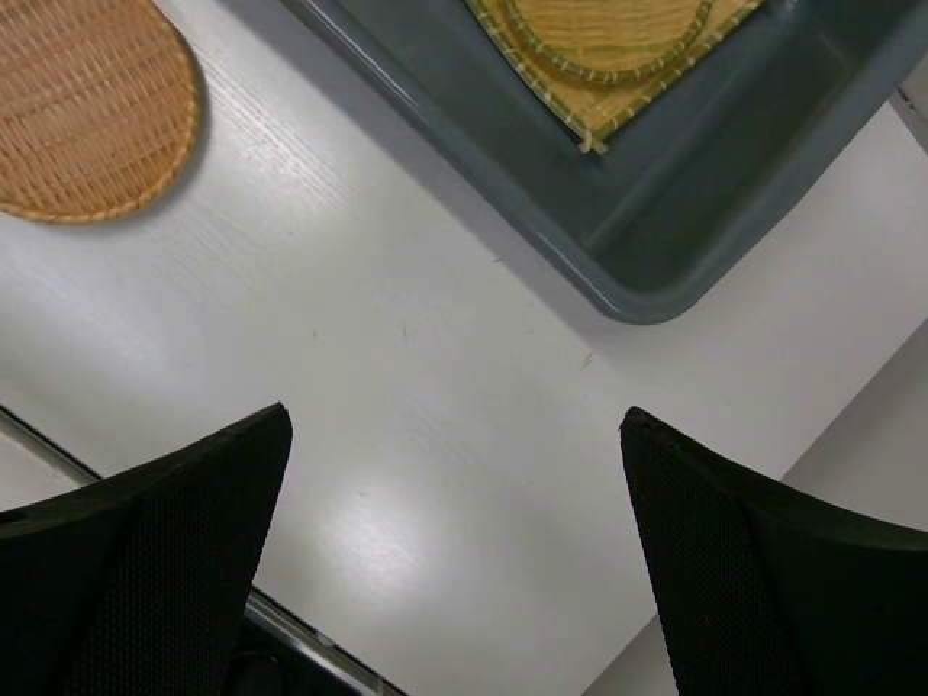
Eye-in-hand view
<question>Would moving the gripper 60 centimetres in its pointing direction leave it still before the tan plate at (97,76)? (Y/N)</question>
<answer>N</answer>
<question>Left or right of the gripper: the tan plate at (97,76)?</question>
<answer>left</answer>
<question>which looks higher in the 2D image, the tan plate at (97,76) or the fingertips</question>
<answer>the tan plate at (97,76)</answer>
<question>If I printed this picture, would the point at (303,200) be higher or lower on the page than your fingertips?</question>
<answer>higher</answer>
